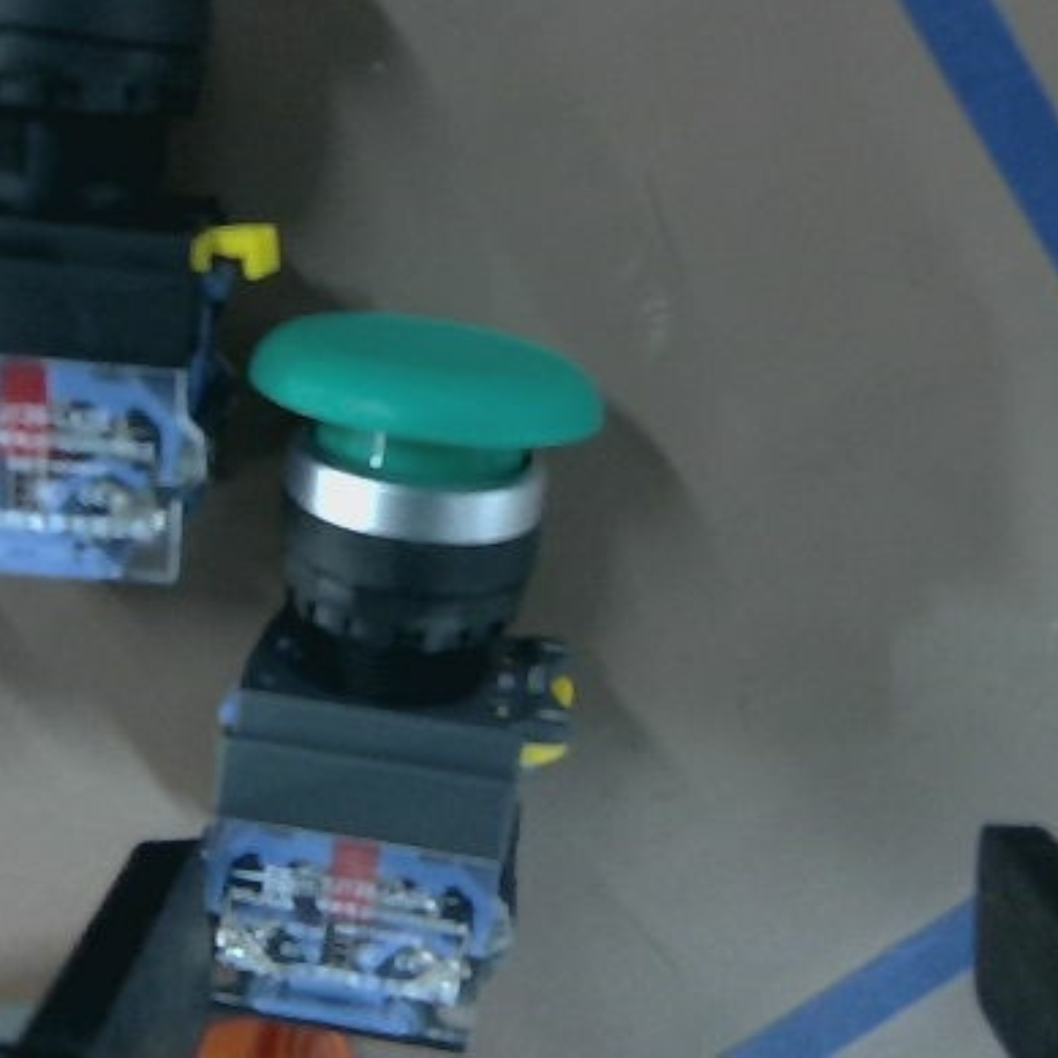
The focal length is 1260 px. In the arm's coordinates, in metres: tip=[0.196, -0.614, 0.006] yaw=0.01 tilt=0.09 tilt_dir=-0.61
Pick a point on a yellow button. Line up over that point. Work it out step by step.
Yellow button: at (39, 164)
Where the gripper would land: (568, 816)
Error right in the picture ~ -0.055 m
Error up in the picture ~ 0.088 m
Picture right, in the arm's axes = (cos(yaw), sin(yaw)) = (cos(0.01), sin(0.01)) = (1.000, 0.010)
Picture up, in the arm's axes = (-sin(yaw), cos(yaw)) = (-0.010, 1.000)
Move = error right * picture right + error up * picture up = -0.055 * (1.000, 0.010) + 0.088 * (-0.010, 1.000) = (-0.056, 0.087) m
New position = tip + move = (0.196, -0.614) + (-0.056, 0.087) = (0.140, -0.527) m
Distance to move = sqrt((-0.056)**2 + 0.087**2) = 0.103 m
Lined up before moving (within 0.02 m)? 0.103 >= 0.02, so no
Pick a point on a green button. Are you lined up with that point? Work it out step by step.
Green button: at (406, 572)
Where the gripper would land: (568, 816)
Error right in the picture ~ -0.021 m
Error up in the picture ~ 0.046 m
Picture right, in the arm's axes = (cos(yaw), sin(yaw)) = (cos(0.01), sin(0.01)) = (1.000, 0.010)
Picture up, in the arm's axes = (-sin(yaw), cos(yaw)) = (-0.010, 1.000)
Move = error right * picture right + error up * picture up = -0.021 * (1.000, 0.010) + 0.046 * (-0.010, 1.000) = (-0.021, 0.046) m
New position = tip + move = (0.196, -0.614) + (-0.021, 0.046) = (0.175, -0.568) m
Distance to move = sqrt((-0.021)**2 + 0.046**2) = 0.051 m
Lined up (within 0.02 m)? 0.051 >= 0.02, so no
